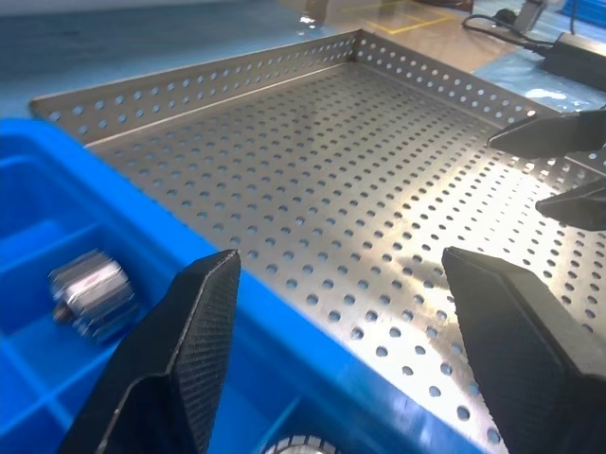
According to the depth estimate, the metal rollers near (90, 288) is 147 mm from the camera.
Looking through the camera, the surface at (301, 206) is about 260 mm away.
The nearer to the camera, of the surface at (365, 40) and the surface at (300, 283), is the surface at (300, 283).
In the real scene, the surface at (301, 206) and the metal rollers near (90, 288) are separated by 147 mm, point to point.
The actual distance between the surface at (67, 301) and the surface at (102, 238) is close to 31 mm.
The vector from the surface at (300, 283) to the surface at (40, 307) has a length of 125 mm.
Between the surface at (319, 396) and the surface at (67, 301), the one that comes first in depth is the surface at (319, 396).
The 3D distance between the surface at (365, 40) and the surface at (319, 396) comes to 482 mm.
